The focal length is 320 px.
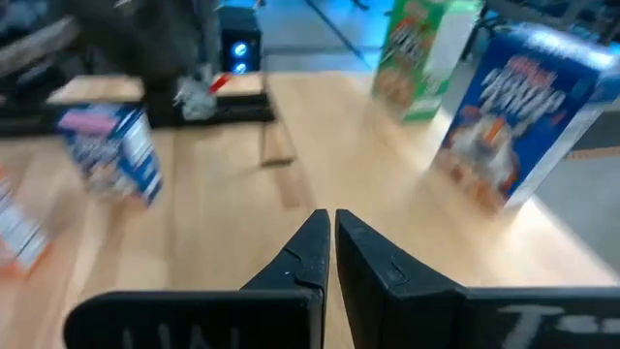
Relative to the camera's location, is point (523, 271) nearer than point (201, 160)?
Yes

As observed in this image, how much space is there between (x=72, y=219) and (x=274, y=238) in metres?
0.246

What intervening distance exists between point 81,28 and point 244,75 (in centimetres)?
51.4

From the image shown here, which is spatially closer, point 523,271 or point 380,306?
point 380,306

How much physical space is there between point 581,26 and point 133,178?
3.829 metres

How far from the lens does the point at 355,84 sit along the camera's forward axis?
0.396 meters

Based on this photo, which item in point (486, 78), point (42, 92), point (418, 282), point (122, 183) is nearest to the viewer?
point (418, 282)

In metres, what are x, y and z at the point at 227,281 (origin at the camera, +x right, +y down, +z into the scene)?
(-0.089, 0.119, 0.343)

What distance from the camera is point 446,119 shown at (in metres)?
0.357

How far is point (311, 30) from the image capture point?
332.2cm

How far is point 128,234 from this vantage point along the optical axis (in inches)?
14.64

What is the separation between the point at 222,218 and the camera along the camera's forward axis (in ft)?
1.328

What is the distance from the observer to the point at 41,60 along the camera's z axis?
18.7cm

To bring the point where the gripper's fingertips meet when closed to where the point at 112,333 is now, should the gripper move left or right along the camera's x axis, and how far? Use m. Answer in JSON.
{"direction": "left", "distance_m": 0.032}

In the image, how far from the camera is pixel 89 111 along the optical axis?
1.089 feet

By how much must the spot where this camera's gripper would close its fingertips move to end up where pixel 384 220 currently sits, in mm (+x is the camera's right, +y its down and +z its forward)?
(47, 18, 130)

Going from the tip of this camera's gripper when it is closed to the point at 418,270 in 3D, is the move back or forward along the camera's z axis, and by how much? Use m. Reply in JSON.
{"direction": "back", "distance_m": 0.044}

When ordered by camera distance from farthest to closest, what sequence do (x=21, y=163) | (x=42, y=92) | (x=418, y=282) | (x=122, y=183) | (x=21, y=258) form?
1. (x=21, y=163)
2. (x=122, y=183)
3. (x=21, y=258)
4. (x=42, y=92)
5. (x=418, y=282)

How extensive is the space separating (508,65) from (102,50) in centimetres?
26.9

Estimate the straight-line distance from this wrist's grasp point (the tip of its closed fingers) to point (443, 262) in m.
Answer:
0.143

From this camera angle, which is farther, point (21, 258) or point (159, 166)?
point (159, 166)

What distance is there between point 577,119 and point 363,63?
2.834 m

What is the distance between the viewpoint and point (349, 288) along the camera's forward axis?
0.278 feet

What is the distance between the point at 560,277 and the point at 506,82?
0.467 feet

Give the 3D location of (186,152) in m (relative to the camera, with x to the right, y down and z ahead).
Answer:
(-0.189, -0.031, 0.487)

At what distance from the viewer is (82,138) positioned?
33.0 cm

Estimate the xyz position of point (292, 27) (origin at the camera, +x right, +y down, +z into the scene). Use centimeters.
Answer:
(-17.1, -152.9, 330.8)
